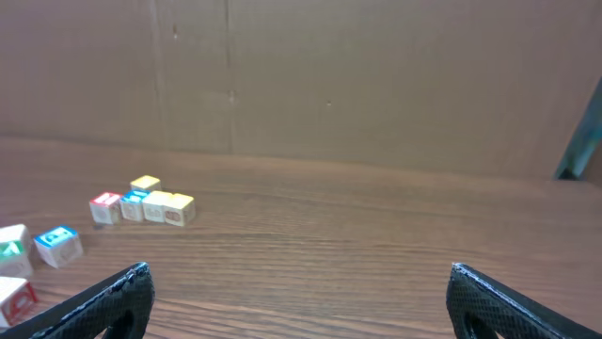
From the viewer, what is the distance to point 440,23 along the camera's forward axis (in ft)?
1.660

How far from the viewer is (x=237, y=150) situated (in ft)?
2.087

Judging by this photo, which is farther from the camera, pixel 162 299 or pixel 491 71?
pixel 491 71

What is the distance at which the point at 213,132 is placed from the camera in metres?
0.623

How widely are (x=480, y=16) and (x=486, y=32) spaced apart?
0.096 feet

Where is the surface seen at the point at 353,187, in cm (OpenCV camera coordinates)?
(9.7, 3.4, 54.0)

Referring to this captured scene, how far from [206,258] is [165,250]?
5.4cm

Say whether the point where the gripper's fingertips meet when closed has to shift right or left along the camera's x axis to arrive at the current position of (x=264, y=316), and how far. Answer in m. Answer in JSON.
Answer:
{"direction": "left", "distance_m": 0.032}

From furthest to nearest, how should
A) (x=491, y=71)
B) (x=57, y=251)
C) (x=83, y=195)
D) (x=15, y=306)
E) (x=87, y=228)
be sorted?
(x=491, y=71)
(x=83, y=195)
(x=87, y=228)
(x=57, y=251)
(x=15, y=306)

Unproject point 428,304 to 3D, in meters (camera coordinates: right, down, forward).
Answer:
(0.136, 0.143, 0.317)

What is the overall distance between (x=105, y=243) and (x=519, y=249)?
1.769 feet

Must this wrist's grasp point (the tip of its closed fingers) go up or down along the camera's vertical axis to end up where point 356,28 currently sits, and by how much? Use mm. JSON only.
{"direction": "up", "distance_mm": 274}

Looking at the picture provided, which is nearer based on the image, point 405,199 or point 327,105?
point 405,199

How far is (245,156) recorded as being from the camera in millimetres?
635

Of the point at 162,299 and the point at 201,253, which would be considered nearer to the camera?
the point at 162,299

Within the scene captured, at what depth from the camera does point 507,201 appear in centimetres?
52.1

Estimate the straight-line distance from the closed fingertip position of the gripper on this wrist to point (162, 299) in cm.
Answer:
26.9

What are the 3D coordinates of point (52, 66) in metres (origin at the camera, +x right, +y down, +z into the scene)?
(-0.486, -0.201, 0.596)

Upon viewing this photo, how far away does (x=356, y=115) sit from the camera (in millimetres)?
586

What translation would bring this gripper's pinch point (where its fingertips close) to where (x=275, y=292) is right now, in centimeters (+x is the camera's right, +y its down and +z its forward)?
(-2.4, 9.6, 22.7)

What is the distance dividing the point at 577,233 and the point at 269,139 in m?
0.526

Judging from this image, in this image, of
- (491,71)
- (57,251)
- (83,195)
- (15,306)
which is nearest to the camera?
(15,306)

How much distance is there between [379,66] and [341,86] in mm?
74

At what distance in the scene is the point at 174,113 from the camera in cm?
61.3

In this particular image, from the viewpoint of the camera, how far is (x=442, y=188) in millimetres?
555

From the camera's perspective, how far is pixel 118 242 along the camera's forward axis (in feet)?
1.238
